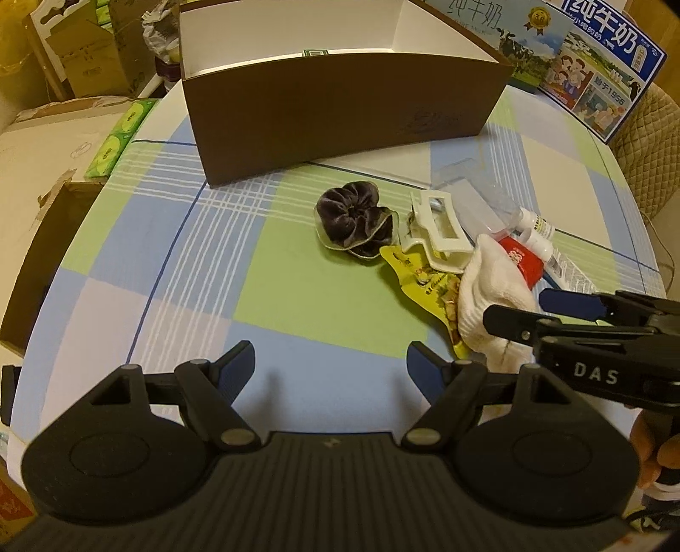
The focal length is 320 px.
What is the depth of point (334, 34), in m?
0.39
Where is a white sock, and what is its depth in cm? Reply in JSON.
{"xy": [476, 313], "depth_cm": 21.5}
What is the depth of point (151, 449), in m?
0.05
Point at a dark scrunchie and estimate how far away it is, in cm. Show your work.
Location: (352, 218)
Edges: (331, 188), (378, 255)
Size in the image = sqrt((378 - 331)**2 + (255 - 188)**2) = 82 px
Actual size ~ 6.5 cm
Depth = focal length * actual size / size in the image = 320 * 6.5 / 82 = 25.4 cm
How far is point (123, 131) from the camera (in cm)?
55.5
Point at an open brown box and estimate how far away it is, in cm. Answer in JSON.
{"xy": [340, 111], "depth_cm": 25.8}
